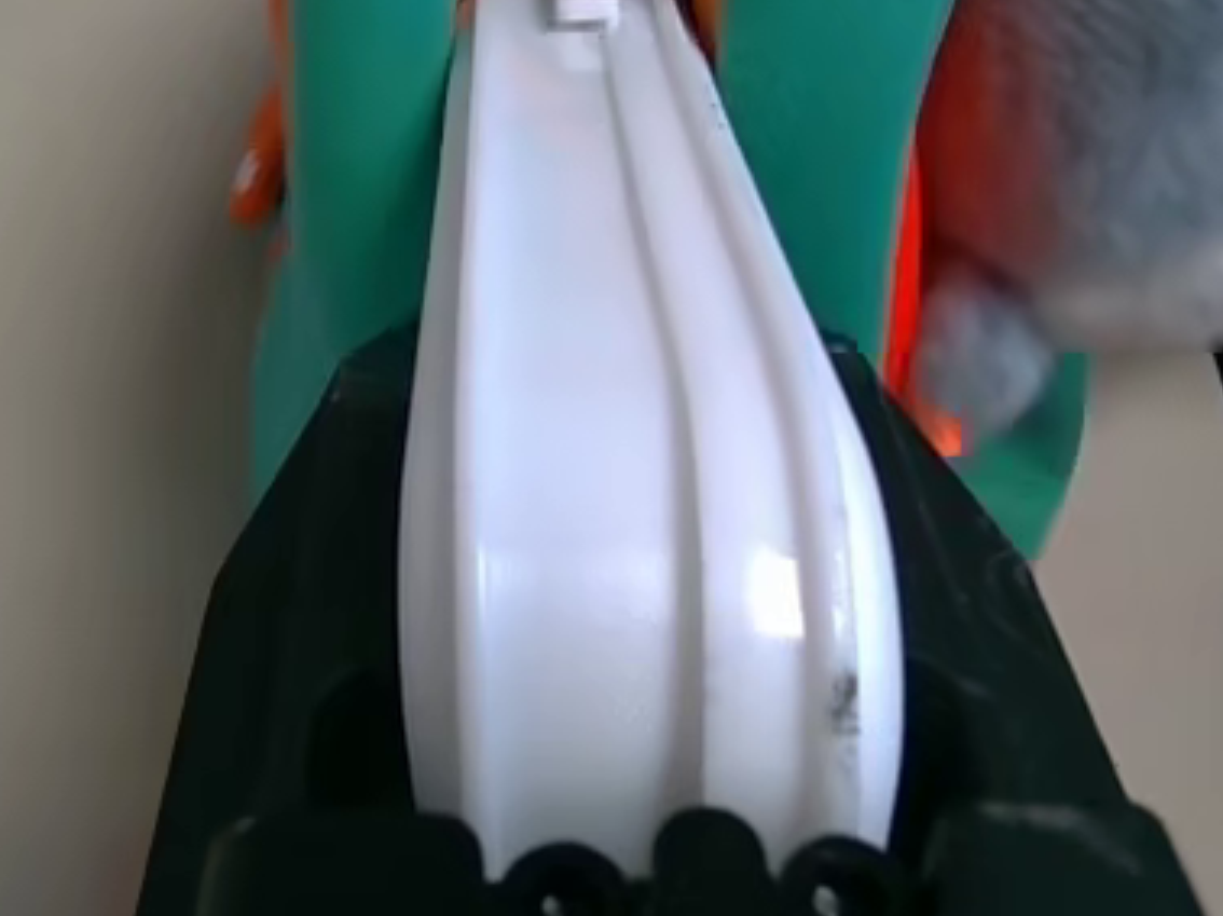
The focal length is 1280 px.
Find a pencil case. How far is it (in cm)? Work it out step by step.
Location: (626, 464)
Edges: (415, 380), (836, 380)
Size in the image = 836 - 415 = 421 px
True size: about 2.8 cm
Depth = focal length * true size / size in the image = 1280 * 2.8 / 421 = 8.5 cm
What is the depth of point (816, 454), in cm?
7.8
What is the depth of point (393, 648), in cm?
7.8
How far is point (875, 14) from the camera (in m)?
0.127
